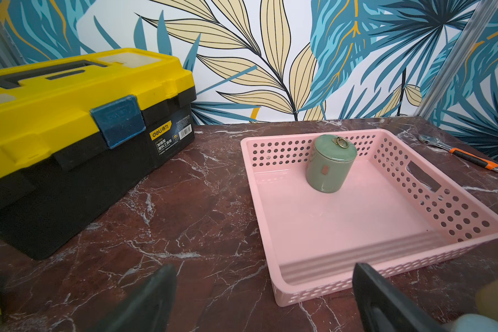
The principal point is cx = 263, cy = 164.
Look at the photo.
where's the olive canister relative to the fingertips? xyz in cm, axes x right, y down, z forward
(12.5, -6.7, 23.8)
